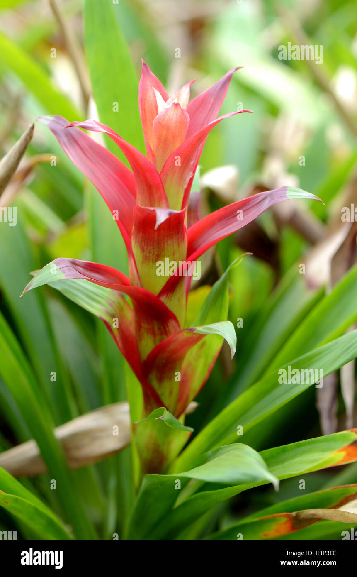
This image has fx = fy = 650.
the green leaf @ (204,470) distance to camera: 0.33 m.
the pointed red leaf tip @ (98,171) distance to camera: 0.35 m.
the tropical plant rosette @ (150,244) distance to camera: 0.34 m.
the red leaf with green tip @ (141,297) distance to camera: 0.34 m.
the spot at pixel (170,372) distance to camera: 0.37 m.
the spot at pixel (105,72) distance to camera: 0.48 m.
